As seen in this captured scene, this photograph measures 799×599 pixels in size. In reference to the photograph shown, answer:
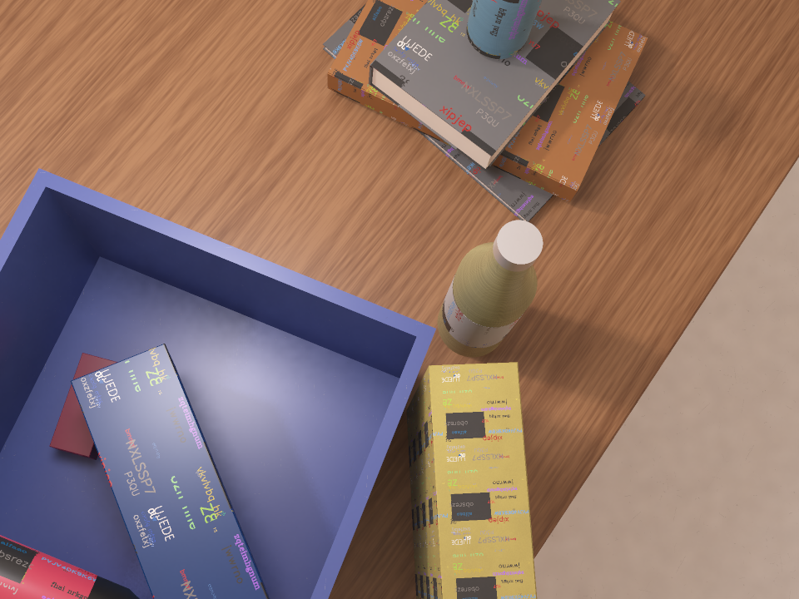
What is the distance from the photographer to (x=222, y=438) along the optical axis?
2.701ft

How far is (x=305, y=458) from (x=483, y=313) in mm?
212

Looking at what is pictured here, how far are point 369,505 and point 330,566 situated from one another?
17.9 centimetres

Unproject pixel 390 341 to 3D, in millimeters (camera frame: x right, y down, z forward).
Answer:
(-6, 31, 729)

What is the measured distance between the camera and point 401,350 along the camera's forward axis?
2.439 ft

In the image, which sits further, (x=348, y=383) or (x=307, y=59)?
(x=307, y=59)

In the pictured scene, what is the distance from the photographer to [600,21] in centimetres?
86.4

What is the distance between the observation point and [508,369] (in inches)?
25.51

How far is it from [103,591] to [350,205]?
39.2cm

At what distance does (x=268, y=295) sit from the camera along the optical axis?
744mm

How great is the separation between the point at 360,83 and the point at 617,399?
354 mm

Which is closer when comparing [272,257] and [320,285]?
[320,285]

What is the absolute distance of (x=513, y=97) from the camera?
2.757 feet

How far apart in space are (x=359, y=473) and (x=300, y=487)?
0.163 feet

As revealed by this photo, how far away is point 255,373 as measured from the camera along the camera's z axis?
0.839 meters

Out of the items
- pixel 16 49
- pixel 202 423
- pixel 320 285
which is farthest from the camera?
pixel 16 49

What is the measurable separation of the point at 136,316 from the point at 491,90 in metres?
0.357

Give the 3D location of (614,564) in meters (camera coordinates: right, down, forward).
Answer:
(0.307, 0.379, 1.421)

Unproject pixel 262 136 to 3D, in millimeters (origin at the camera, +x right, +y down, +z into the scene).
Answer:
(-123, -147, 896)

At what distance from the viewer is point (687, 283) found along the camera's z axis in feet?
2.911

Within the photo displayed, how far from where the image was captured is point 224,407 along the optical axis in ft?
2.723

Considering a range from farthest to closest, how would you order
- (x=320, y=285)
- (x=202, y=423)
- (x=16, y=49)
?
(x=16, y=49)
(x=202, y=423)
(x=320, y=285)

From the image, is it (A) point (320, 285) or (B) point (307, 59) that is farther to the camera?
(B) point (307, 59)
